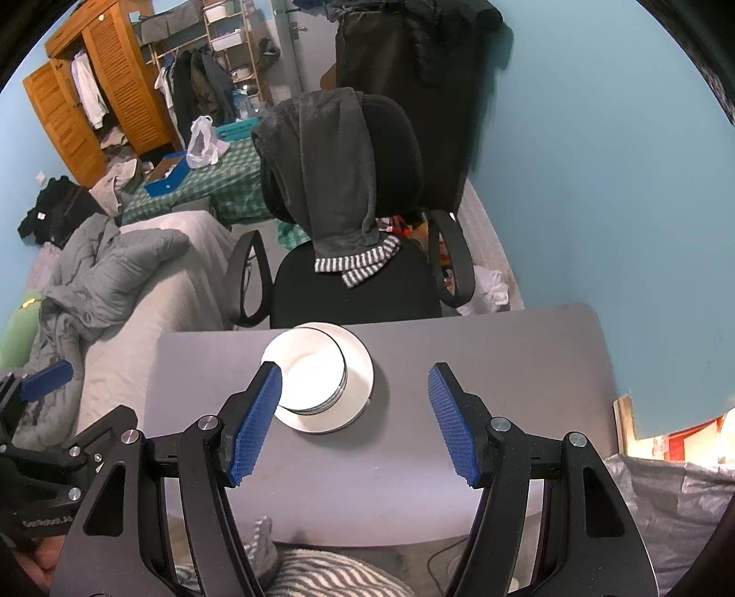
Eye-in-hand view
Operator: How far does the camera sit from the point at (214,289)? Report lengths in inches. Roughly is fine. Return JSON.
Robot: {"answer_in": 43}
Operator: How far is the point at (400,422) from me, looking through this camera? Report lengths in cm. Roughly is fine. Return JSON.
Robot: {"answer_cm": 40}
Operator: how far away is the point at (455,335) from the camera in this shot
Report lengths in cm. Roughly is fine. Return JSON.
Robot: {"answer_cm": 46}
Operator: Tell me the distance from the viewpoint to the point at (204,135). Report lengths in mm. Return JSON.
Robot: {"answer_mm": 1367}
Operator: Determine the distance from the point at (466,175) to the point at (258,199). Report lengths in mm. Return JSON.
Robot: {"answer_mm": 1118}
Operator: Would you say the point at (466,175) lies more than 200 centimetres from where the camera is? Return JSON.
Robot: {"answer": false}
